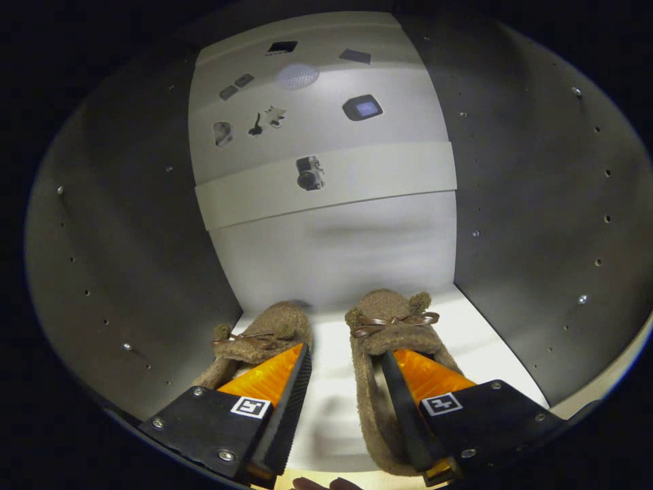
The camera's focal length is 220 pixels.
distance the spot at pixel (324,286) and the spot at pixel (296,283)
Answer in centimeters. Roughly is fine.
4 cm.

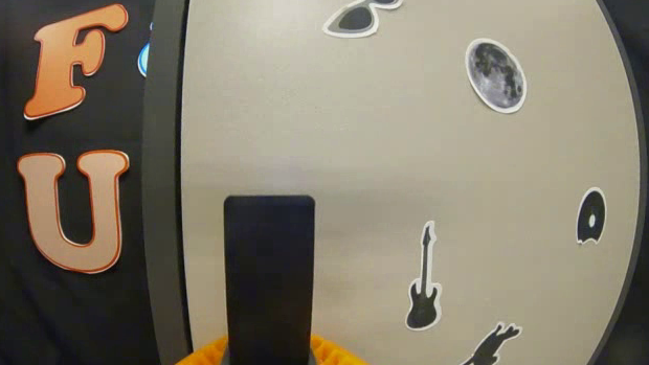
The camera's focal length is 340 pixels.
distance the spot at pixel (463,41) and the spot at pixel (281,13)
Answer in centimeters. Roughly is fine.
10 cm.

